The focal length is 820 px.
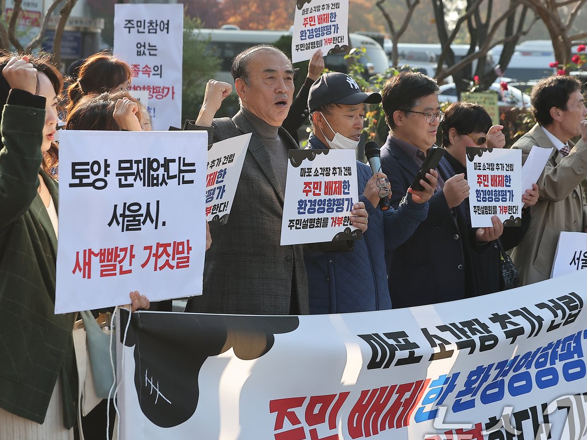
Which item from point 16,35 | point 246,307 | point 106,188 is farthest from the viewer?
point 16,35

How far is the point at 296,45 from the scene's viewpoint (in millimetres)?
5358

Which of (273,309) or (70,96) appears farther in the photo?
(70,96)

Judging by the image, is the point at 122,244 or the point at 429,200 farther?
the point at 429,200

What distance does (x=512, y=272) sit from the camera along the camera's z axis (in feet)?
14.6

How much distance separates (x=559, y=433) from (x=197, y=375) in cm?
179

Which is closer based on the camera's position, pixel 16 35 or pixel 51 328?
pixel 51 328

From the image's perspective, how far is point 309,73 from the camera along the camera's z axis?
471cm

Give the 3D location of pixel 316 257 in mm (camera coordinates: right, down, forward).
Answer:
(104, 168, 3638)

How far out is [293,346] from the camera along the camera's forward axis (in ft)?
9.75

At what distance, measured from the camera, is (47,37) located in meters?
24.5

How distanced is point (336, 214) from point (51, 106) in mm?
1268

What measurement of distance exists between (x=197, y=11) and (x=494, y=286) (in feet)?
131

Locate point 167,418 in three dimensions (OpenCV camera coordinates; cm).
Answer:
(-42, 66, 270)

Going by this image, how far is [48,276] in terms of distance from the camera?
8.26 ft

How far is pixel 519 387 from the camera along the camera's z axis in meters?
3.61

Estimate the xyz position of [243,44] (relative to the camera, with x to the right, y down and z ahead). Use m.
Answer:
(-1.58, -5.56, 26.02)

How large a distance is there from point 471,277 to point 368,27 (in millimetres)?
51848

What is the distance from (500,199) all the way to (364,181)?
0.74m

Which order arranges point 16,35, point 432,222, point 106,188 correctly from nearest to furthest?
point 106,188 < point 432,222 < point 16,35

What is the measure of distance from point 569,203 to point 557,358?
1.19 meters

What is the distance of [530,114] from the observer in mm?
9473

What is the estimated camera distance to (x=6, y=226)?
243cm
